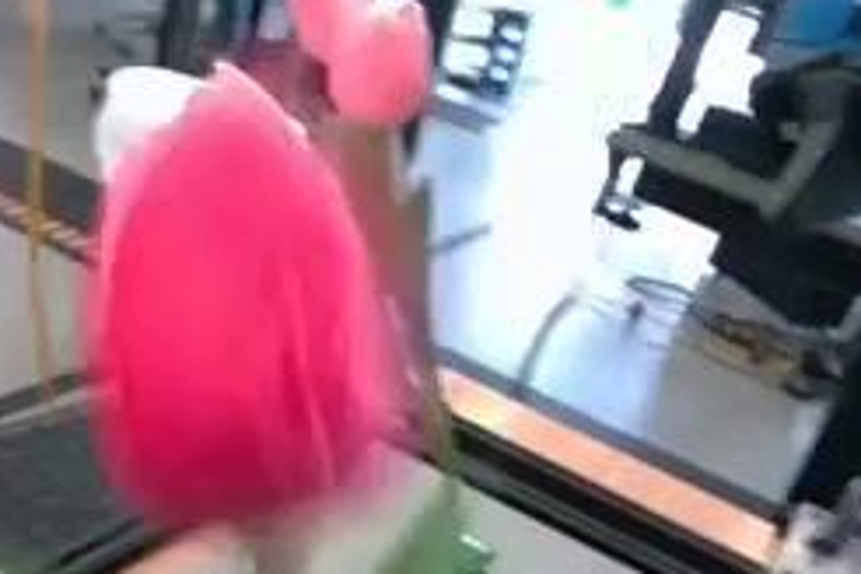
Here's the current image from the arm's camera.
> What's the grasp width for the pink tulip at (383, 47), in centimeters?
About 3.6 cm.
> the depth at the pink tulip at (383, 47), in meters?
Somewhere near 0.388 m.
